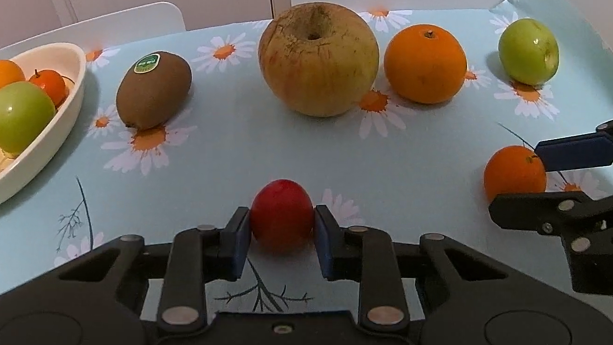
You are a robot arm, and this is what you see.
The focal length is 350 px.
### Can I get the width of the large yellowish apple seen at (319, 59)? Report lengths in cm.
about 7.0 cm

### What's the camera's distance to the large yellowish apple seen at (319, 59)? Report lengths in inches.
about 7.2 in

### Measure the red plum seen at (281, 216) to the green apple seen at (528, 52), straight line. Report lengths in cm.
about 21.7 cm

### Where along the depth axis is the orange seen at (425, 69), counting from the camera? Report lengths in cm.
about 20.1 cm

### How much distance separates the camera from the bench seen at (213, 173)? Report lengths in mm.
about 199 mm

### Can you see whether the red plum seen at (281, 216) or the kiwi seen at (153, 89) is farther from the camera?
the kiwi

